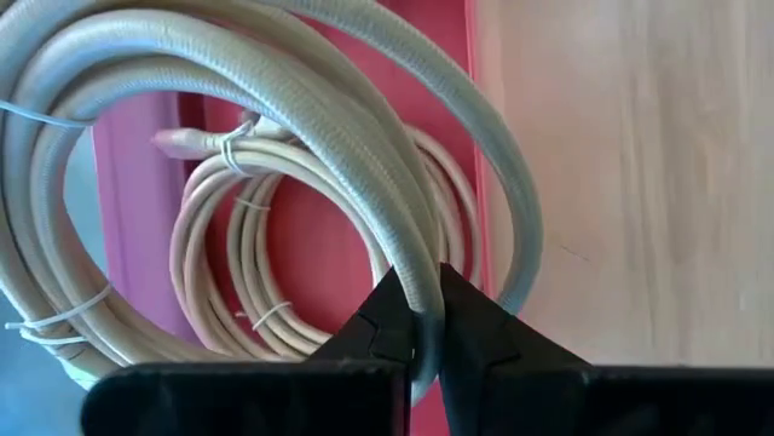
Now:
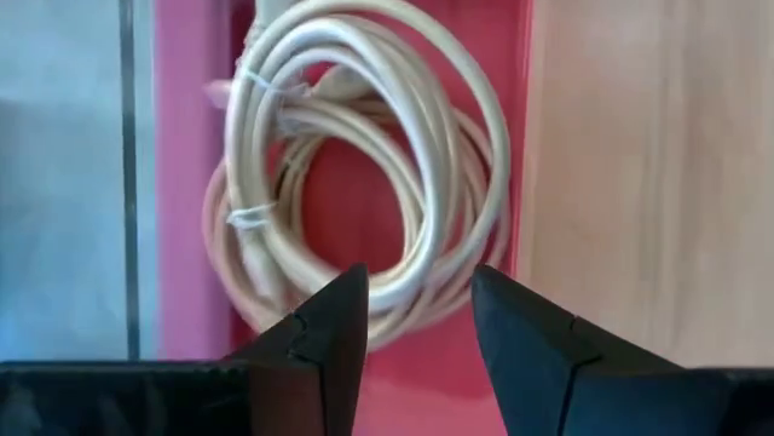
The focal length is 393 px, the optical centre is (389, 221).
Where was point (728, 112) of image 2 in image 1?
[703, 105]
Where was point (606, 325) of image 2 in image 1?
[601, 345]
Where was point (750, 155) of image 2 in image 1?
[732, 149]
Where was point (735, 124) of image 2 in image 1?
[712, 117]
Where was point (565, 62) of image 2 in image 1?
[525, 68]
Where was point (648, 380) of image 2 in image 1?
on the gripper
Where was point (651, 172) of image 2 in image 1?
[629, 177]
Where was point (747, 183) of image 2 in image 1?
[733, 179]
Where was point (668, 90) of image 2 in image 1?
[636, 87]
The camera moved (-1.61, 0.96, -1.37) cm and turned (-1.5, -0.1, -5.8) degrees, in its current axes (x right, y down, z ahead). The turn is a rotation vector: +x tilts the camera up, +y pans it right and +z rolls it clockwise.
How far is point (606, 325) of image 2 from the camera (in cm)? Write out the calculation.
Match in image 1: (601, 345)
Lens distortion: small
With the camera's turn undone = (601, 345) rotated by (1.5, 0.1, 5.8) degrees = (587, 354)
Parallax in y = 354 - 325 = 29 px
Pixels from centre = 354 - 221 = 133 px
Depth = (focal length * move down - pixels from centre * move ahead) / parallax = (393 * 0.96 - 133 * (-1.37)) / 29 = (377.28 - (-182.21)) / 29 = 559.49 / 29 = 19.3 cm
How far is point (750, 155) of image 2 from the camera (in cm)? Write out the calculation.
Match in image 1: (732, 149)
Lens distortion: small
With the camera's turn undone = (732, 149) rotated by (1.5, 0.1, 5.8) degrees = (741, 174)
Parallax in y = 174 - 155 = 19 px
Pixels from centre = 174 - 221 = -47 px
Depth = (focal length * move down - pixels from centre * move ahead) / parallax = (393 * 0.96 - (-47) * (-1.37)) / 19 = (377.28 - 64.39) / 19 = 312.89 / 19 = 16.5 cm
